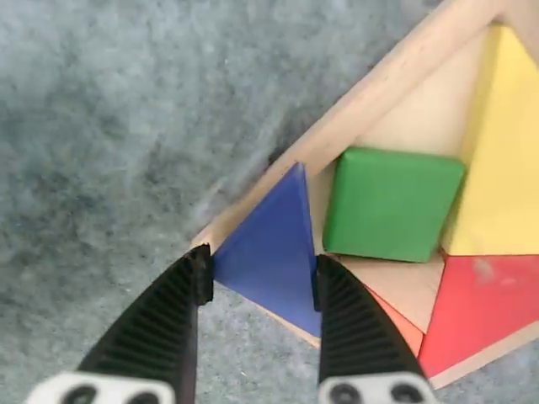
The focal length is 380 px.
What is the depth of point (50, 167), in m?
0.127
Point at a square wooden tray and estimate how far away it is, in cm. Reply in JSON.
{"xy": [379, 93], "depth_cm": 10.4}
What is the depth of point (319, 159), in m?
0.116
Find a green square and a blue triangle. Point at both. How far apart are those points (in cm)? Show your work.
Green square: pixel (391, 203), depth: about 11.7 cm
Blue triangle: pixel (269, 244), depth: about 11.5 cm
Difference in the image plane: about 3.9 cm
Depth difference = 11.7 - 11.5 = 0.2 cm
Straight-line distance = sqrt(difference in the image plane^2 + depth difference^2) = sqrt(3.9^2 + 0.2^2) = 3.9 cm
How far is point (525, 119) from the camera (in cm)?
10.6
